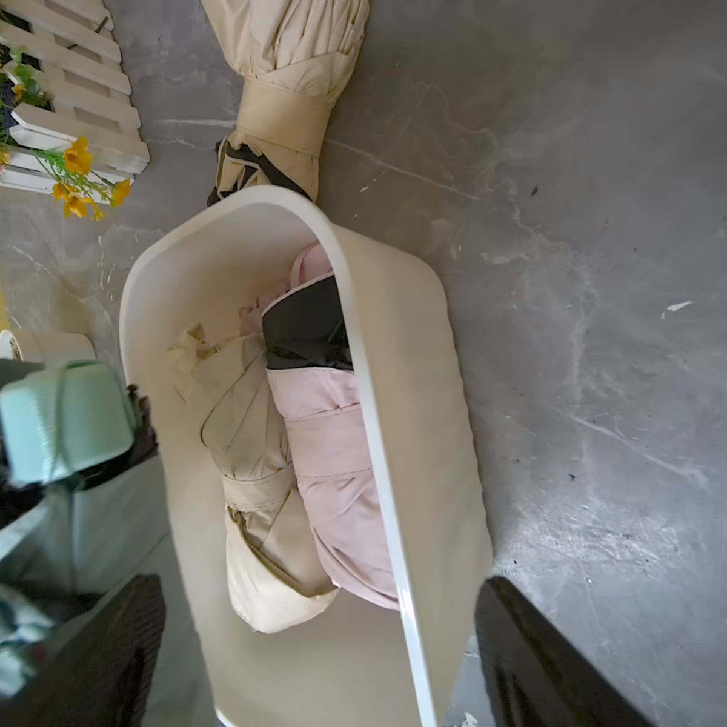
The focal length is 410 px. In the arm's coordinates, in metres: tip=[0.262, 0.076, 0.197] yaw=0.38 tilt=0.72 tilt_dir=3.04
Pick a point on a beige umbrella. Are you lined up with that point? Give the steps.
Beige umbrella: pixel (252, 453)
Where the gripper would land if it went straight down: (513, 415)
Gap right in the image ≈ -0.106 m
Gap up in the image ≈ -0.015 m
Image right, in the arm's axes = (cos(yaw), sin(yaw)) = (cos(0.38), sin(0.38)) = (0.929, 0.371)
Image up, in the arm's axes = (-sin(yaw), cos(yaw)) = (-0.371, 0.929)
Move = gap right × image right + gap up × image up = -0.106 × (0.929, 0.371) + (-0.015) × (-0.371, 0.929) = (-0.093, -0.053) m
New position = tip + move = (0.262, 0.076) + (-0.093, -0.053) = (0.169, 0.023) m
Distance to move = √((-0.093)² + (-0.053)²) = 0.107 m
Lined up (within 0.02 m)? 0.107 ≥ 0.02, so no
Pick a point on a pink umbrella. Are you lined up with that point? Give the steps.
Pink umbrella: pixel (334, 453)
Where the gripper would land if it went straight down: (513, 415)
Gap right in the image ≈ -0.052 m
Gap up in the image ≈ -0.003 m
Image right, in the arm's axes = (cos(yaw), sin(yaw)) = (cos(0.38), sin(0.38)) = (0.929, 0.371)
Image up, in the arm's axes = (-sin(yaw), cos(yaw)) = (-0.371, 0.929)
Move = gap right × image right + gap up × image up = -0.052 × (0.929, 0.371) + (-0.003) × (-0.371, 0.929) = (-0.047, -0.022) m
New position = tip + move = (0.262, 0.076) + (-0.047, -0.022) = (0.215, 0.054) m
Distance to move = √((-0.047)² + (-0.022)²) = 0.052 m
Lined up (within 0.02 m)? 0.052 ≥ 0.02, so no
